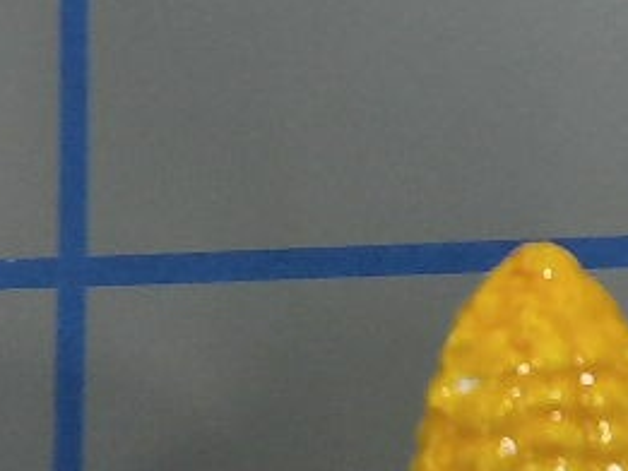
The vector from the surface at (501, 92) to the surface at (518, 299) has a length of 0.196 meters.
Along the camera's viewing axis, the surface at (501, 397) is 0.159 meters out.
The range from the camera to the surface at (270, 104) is 0.373 meters.
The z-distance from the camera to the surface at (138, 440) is 0.371 meters.
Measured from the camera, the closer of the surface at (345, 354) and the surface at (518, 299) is the surface at (518, 299).
